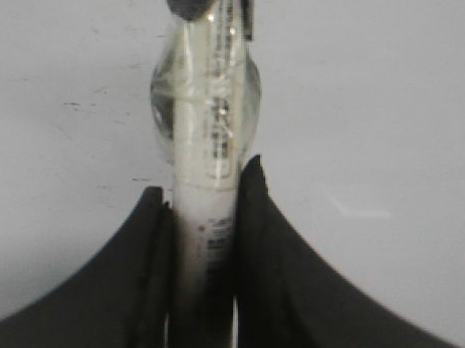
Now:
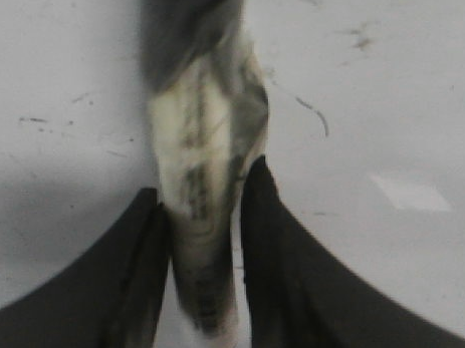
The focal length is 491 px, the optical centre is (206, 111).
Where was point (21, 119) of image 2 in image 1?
[61, 112]
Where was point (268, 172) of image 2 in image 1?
on the gripper
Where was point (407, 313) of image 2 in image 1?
on the gripper
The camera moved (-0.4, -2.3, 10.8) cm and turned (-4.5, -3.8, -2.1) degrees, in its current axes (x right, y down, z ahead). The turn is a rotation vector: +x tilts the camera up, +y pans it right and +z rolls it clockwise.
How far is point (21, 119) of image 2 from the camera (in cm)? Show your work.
In image 1: (61, 112)
Lens distortion: small
With the camera's turn undone = (61, 112) rotated by (4.5, 3.8, 2.1) degrees = (96, 69)
Shift in x = 96 - 21 = 75 px
Pixels from centre = 96 - 206 = -110 px
Depth = (focal length * move right - pixels from centre * move ahead) / shift = (491 * (-0.4) - (-110) * 10.8) / 75 = (-196.4 - (-1188)) / 75 = 991.6 / 75 = 13.2 cm
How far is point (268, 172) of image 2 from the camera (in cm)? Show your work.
In image 1: it moves with the camera, so can't triangulate
Depth: about 11.9 cm
